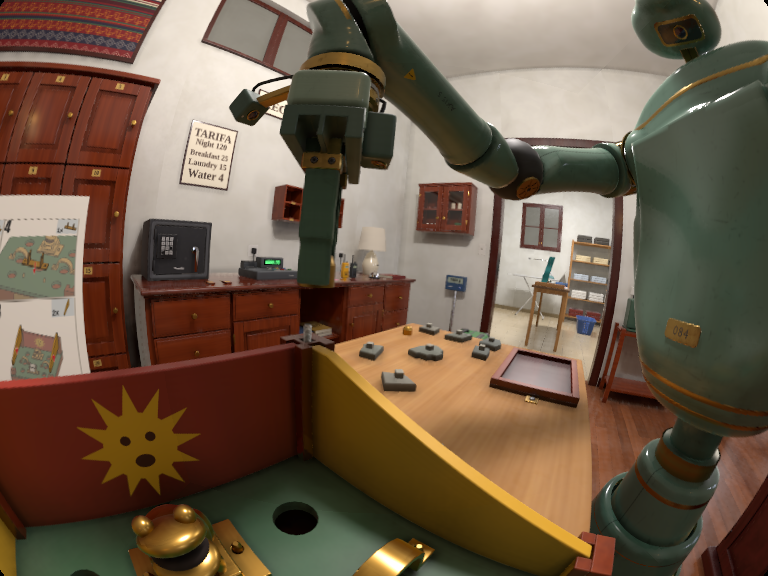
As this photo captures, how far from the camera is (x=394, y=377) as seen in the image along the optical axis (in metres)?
0.465

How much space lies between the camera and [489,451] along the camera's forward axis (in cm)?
29.1

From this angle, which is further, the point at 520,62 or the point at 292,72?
the point at 520,62

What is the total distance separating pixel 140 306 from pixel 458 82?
3712 mm

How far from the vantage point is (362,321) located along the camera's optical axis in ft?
6.721

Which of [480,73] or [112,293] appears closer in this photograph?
[112,293]

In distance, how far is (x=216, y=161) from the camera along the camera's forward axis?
1.488 metres

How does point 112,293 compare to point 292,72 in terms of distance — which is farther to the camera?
point 292,72

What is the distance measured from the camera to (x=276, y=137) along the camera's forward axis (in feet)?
5.966

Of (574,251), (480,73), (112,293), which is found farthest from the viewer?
(574,251)

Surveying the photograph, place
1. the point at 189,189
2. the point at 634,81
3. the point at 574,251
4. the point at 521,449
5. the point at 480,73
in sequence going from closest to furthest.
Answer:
the point at 521,449, the point at 189,189, the point at 634,81, the point at 480,73, the point at 574,251

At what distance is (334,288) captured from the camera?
1940mm

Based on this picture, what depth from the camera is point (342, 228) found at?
2.555 m

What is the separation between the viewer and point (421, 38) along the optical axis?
2137mm

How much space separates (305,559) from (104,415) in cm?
13.5

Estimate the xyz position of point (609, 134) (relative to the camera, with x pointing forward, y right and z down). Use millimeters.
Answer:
(1893, 2187, -1489)

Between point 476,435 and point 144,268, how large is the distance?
1.585 metres

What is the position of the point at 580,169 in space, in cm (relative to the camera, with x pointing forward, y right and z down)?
(34.5, 30.3, -18.3)

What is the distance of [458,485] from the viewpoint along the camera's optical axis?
0.408 ft

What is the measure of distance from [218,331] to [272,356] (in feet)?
4.007

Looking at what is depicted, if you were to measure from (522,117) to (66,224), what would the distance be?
10.962 feet

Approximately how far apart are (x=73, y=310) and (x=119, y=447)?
0.168 m

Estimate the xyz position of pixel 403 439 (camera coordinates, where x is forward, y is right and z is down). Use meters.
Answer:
(0.146, 0.011, 0.085)
